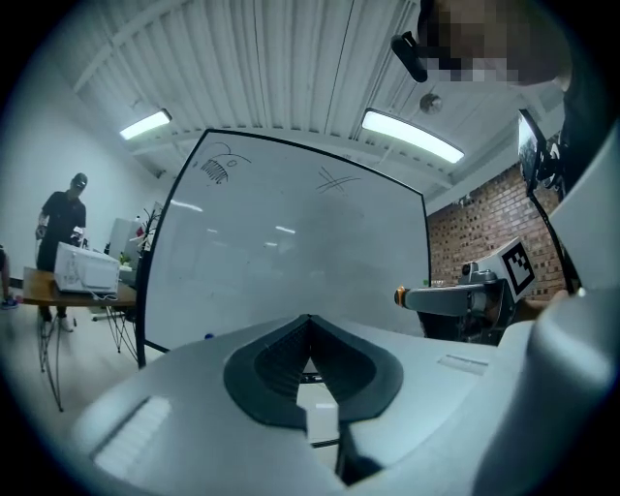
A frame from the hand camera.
Based on this photo, what's the distance between the whiteboard at <291, 252> and the spot at <239, 126>? Answer: 211.6 cm.
please estimate depth for the spot at <390, 255> Answer: 58.2 cm.
From this vantage point, how far off is the whiteboard at <291, 252>? Answer: 47.7 cm.
whether the spot at <217, 269> is farther from the viewer than the spot at <251, 122>
Yes or no? Answer: No.
Figure out whether the spot at <239, 126> or the spot at <224, 140> is nearer the camera. Answer: The spot at <224, 140>.
